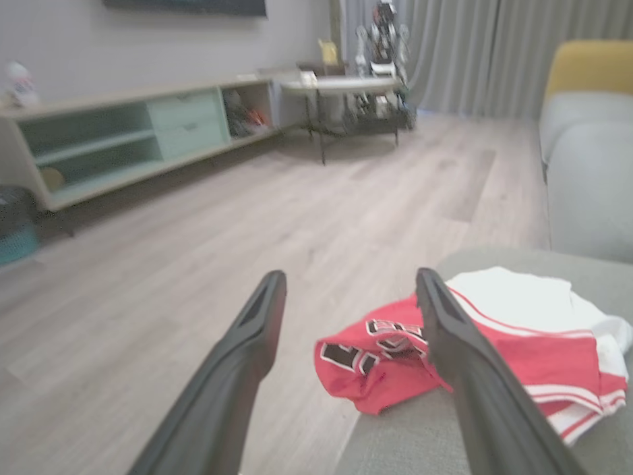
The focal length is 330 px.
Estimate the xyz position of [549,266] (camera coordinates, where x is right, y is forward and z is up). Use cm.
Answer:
(31.7, 42.3, -4.1)

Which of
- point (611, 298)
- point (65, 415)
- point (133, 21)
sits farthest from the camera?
point (133, 21)

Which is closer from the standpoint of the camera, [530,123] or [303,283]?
[303,283]

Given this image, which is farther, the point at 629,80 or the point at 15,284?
the point at 629,80

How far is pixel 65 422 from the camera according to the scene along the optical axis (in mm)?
745

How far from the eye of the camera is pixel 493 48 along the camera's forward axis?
2838 millimetres

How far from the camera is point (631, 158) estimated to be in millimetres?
772

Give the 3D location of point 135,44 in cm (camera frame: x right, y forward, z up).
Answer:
(-94.3, 174.1, 100.6)

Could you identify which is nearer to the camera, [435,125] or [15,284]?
[15,284]

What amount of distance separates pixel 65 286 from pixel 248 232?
649 millimetres

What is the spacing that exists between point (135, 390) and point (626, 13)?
3845mm

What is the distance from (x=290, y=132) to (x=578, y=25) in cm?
261.2

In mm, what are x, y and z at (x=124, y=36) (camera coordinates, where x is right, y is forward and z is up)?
(-972, 1684, 1019)

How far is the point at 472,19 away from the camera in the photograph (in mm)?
2817

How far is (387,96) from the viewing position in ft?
8.581

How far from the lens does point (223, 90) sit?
2286 millimetres

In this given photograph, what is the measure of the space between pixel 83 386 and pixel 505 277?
0.947 meters

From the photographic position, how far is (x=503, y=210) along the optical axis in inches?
54.00

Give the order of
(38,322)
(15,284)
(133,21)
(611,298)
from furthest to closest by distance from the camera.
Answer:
(133,21)
(15,284)
(38,322)
(611,298)

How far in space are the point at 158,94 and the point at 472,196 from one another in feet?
5.151

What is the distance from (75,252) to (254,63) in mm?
1788

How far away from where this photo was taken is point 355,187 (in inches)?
68.71

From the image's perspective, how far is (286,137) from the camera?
289.3 centimetres
